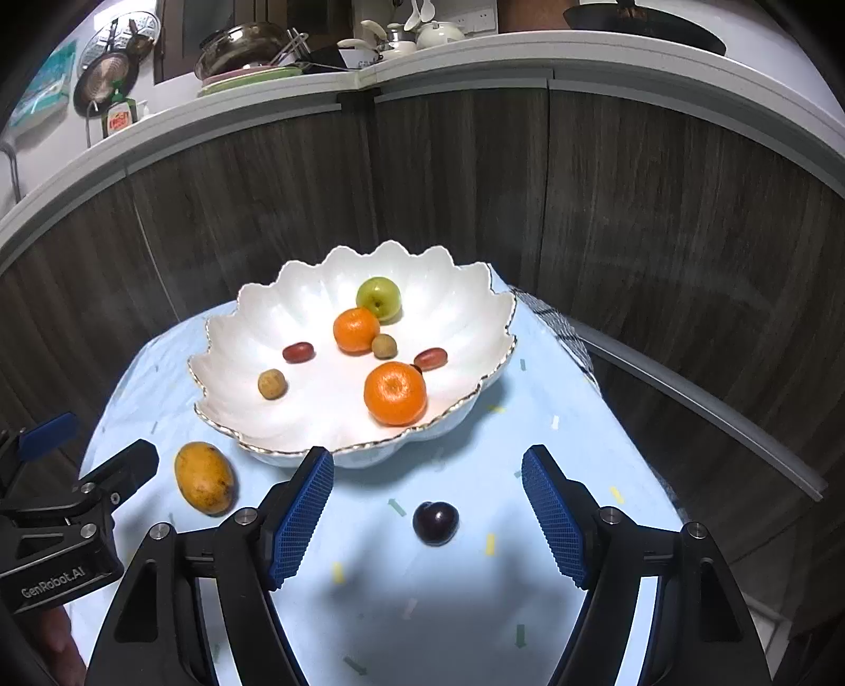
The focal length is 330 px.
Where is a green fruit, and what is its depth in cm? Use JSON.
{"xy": [379, 296], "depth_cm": 32.0}
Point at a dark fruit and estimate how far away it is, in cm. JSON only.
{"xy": [435, 520], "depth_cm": 16.9}
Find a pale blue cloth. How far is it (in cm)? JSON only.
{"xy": [415, 613], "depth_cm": 14.5}
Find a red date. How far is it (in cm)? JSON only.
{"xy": [297, 353], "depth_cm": 29.9}
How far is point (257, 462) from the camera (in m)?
0.228
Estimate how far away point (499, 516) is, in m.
0.188
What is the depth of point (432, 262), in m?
0.342
